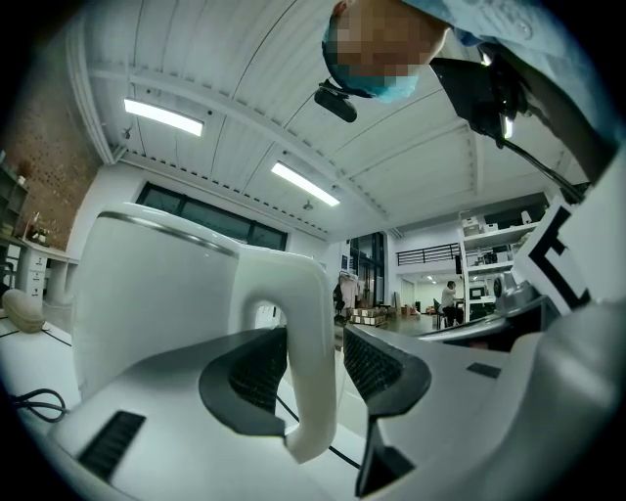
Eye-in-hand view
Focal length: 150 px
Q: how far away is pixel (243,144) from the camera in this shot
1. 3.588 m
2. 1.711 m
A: 2.
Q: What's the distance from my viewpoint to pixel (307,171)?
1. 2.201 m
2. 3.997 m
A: 1.
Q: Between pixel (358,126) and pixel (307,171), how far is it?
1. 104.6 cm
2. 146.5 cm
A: 1.
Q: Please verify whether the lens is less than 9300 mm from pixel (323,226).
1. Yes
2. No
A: 1.
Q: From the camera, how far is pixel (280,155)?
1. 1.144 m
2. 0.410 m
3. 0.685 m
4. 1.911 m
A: 4.
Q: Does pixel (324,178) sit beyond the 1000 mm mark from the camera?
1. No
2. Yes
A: 2.
